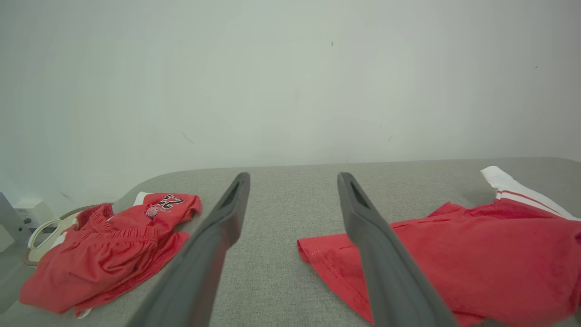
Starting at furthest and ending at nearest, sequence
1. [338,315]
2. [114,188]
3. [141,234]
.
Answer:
[114,188] → [141,234] → [338,315]

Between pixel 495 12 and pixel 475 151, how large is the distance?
13.85 inches

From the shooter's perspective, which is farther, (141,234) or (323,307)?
(141,234)

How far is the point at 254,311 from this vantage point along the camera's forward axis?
7.99 inches

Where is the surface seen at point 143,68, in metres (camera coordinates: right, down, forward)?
(-0.348, -0.208, 0.522)

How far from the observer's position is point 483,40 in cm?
49.8

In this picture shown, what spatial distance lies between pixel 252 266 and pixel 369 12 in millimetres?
534

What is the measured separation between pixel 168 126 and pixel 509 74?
2.897 feet

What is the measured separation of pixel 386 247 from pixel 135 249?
9.86 inches

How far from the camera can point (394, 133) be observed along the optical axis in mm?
595

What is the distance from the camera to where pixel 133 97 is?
55.2 cm

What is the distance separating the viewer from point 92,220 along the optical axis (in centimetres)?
27.9

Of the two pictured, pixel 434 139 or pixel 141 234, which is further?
pixel 434 139

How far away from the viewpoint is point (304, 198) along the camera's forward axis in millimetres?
353

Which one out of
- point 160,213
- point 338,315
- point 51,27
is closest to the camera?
point 338,315

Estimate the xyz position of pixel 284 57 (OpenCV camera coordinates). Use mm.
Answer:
(-10, -227, 511)

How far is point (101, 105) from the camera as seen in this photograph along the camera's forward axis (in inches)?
21.95

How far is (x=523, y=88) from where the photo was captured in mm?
545

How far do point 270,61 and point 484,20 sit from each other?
0.494 m

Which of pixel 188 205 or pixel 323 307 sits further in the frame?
pixel 188 205

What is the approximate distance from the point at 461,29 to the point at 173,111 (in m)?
0.715

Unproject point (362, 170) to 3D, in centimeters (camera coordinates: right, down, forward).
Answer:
(14.6, 3.0, 44.2)

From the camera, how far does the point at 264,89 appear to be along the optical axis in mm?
541
